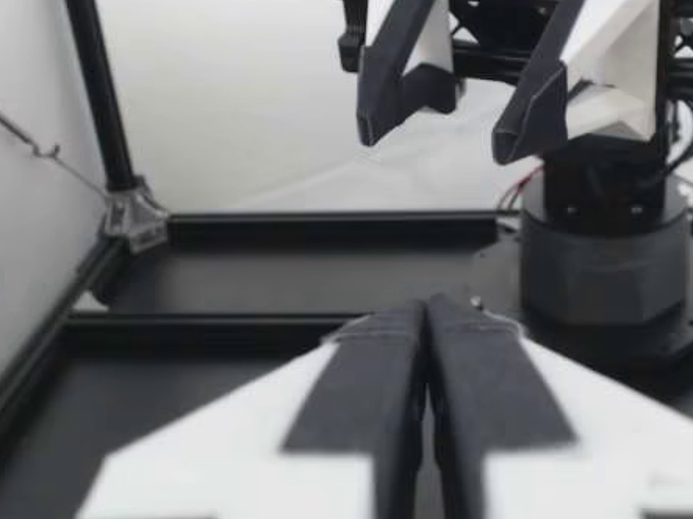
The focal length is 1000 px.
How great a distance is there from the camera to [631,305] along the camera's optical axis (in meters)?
0.679

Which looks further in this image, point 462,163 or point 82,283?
point 462,163

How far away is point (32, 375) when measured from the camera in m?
0.723

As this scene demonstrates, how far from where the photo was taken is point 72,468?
0.657 metres

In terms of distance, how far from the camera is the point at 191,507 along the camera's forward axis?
0.064 metres

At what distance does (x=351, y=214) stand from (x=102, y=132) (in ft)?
0.733

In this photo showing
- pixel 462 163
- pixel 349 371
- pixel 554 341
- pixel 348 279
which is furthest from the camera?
pixel 462 163

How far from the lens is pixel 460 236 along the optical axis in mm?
868

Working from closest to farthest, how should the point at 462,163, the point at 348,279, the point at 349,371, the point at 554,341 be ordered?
the point at 349,371 < the point at 554,341 < the point at 348,279 < the point at 462,163

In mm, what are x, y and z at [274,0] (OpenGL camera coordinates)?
(-63, 228, -891)

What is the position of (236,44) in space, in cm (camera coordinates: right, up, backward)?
(-9.7, 19.2, -90.7)

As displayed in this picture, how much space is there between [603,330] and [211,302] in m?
0.315

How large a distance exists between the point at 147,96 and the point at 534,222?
397mm

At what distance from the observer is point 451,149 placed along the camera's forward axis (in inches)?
40.63

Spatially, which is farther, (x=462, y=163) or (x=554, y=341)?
(x=462, y=163)

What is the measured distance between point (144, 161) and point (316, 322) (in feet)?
0.941

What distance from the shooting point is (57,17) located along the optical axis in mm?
823

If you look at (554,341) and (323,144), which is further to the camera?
(323,144)

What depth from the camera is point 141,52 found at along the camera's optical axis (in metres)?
0.895

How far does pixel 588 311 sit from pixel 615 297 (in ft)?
0.070

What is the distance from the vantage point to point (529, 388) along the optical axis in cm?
8.3

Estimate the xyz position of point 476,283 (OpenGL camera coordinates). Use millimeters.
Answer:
(98, -18, -754)

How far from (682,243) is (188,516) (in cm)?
67.0
